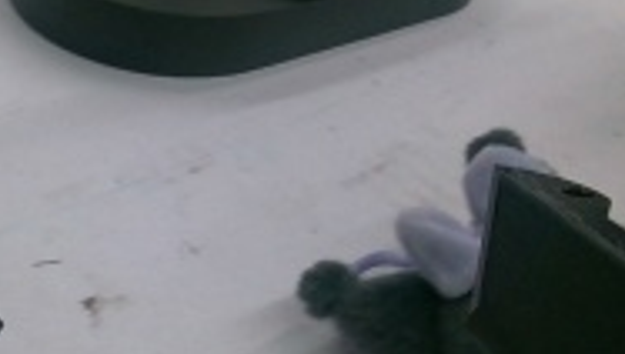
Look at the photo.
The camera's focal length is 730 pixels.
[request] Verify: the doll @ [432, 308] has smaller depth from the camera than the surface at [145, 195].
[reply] yes
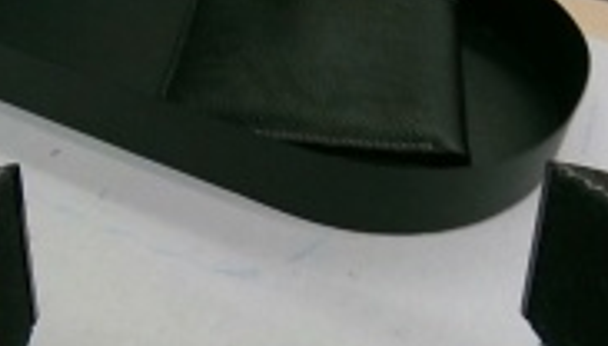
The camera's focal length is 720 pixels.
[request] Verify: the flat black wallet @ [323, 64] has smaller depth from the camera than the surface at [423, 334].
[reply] no
